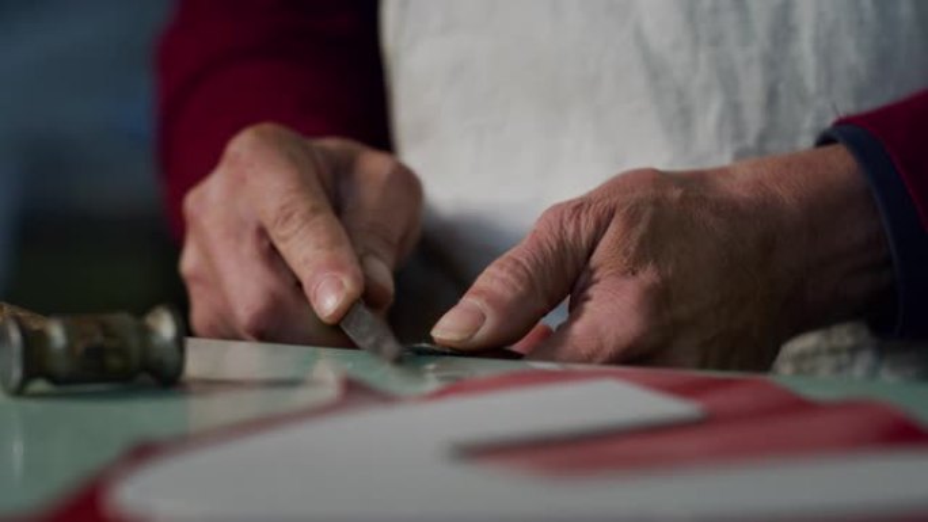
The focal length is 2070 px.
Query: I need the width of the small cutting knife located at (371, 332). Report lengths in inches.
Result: Looks like 0.5 inches.
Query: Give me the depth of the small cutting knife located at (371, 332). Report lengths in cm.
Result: It's roughly 74.9 centimeters from the lens.
